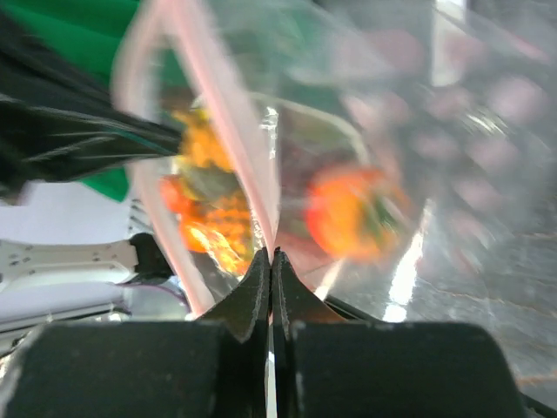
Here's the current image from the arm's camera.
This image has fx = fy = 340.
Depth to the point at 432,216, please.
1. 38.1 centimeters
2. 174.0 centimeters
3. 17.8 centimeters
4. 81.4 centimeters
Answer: 1. 38.1 centimeters
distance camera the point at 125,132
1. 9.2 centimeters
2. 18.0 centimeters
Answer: 2. 18.0 centimeters
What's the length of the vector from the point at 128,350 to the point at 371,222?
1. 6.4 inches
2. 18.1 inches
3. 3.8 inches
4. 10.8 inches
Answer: 4. 10.8 inches
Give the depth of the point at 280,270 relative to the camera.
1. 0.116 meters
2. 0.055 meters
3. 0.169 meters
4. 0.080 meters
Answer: 1. 0.116 meters
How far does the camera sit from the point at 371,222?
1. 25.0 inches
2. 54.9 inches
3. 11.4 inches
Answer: 3. 11.4 inches
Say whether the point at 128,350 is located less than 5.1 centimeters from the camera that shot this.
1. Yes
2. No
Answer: 1. Yes
